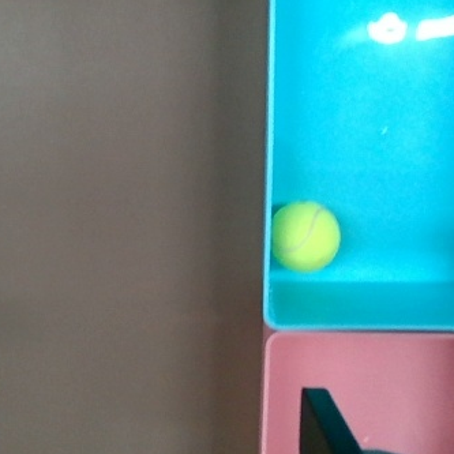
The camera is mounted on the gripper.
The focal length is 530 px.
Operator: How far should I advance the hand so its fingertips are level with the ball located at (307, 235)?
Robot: I'd say 30.6 centimeters.
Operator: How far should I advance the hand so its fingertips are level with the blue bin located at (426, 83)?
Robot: I'd say 34.9 centimeters.
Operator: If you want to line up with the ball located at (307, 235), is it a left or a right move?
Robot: From what I can see, right.
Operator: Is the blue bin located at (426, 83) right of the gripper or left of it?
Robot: Looks like right.
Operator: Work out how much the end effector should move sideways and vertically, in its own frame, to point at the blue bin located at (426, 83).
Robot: Move the gripper 24.3 centimeters to the right and 13.6 centimeters up.
